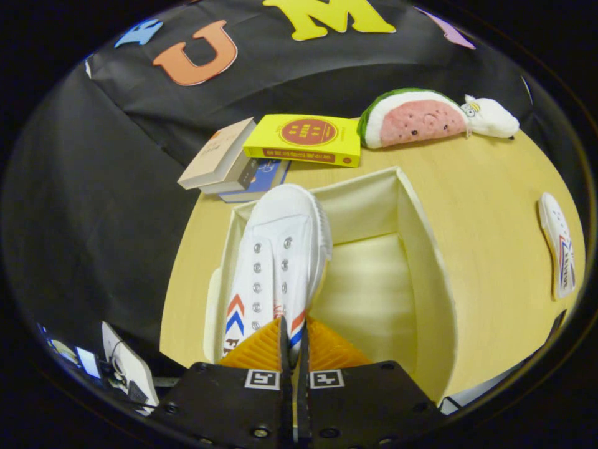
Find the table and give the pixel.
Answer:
[487, 181]

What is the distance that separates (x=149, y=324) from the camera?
24.39 inches

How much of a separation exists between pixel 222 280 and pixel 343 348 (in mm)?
156

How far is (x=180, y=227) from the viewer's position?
830 millimetres

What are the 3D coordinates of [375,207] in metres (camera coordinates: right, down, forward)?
(0.093, -0.024, 0.233)

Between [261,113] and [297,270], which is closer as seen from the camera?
[297,270]

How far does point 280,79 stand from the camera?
1.593 feet

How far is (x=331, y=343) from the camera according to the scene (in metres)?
0.098

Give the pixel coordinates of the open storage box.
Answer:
(424, 274)

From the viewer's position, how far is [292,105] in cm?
57.4

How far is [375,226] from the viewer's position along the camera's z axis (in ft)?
0.894

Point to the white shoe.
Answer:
(277, 262)

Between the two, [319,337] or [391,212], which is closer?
[319,337]

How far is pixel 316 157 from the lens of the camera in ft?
1.322

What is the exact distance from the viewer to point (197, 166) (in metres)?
0.455

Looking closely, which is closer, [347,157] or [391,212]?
[391,212]

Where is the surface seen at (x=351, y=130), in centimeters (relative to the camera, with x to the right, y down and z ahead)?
(12.4, -25.6, 41.7)

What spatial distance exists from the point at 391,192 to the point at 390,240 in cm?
12.0

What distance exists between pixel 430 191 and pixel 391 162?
122 millimetres

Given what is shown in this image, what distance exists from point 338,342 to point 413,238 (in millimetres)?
154
